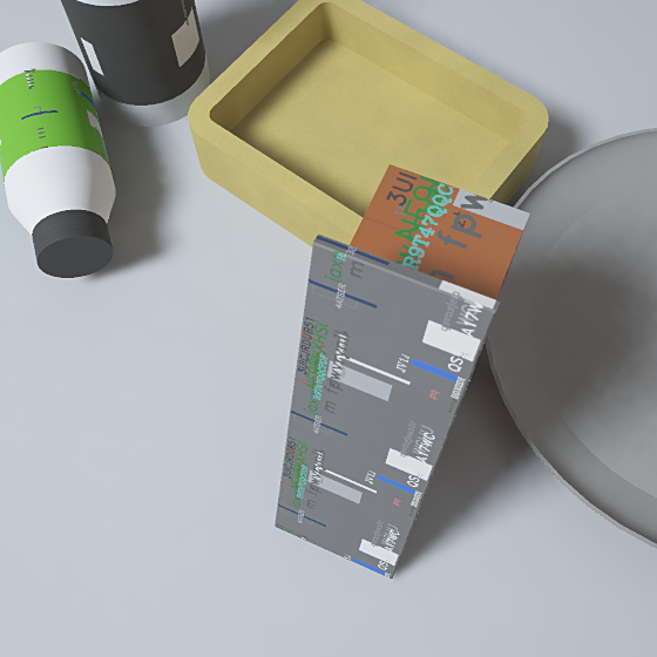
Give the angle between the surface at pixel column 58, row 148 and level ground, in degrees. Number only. 16
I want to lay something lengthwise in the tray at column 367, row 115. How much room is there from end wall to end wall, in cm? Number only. 11.0
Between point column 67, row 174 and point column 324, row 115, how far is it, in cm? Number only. 11.9
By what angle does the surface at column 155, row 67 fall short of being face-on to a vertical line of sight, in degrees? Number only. 90
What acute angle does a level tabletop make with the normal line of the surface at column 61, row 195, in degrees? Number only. 64
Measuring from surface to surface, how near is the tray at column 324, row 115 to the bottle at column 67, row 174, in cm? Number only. 3.7
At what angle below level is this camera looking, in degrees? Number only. 65
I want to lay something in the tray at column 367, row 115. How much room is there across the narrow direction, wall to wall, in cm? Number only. 8.4
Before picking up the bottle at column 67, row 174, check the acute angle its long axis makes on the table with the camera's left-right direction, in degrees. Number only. 72
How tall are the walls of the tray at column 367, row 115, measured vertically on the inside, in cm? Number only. 2.3
